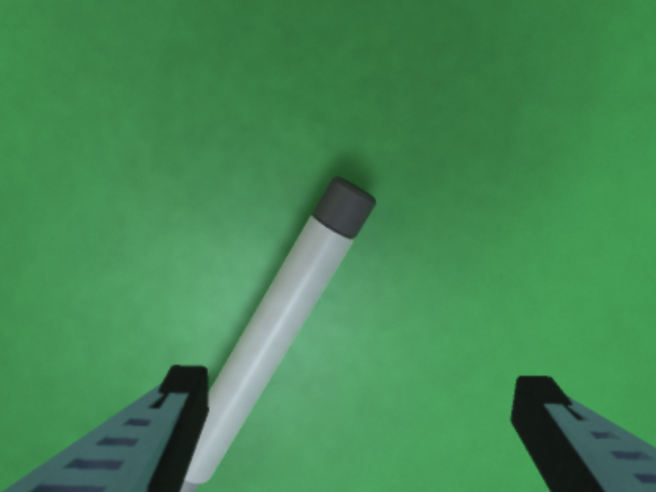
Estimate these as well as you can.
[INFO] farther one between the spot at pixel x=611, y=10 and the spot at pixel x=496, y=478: the spot at pixel x=496, y=478
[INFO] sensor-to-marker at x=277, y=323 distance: 6.6in
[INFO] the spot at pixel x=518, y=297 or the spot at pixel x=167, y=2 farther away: the spot at pixel x=518, y=297
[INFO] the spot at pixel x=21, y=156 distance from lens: 6.6in
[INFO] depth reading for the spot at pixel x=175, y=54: 6.4in
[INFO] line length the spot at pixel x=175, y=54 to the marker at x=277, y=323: 3.2in
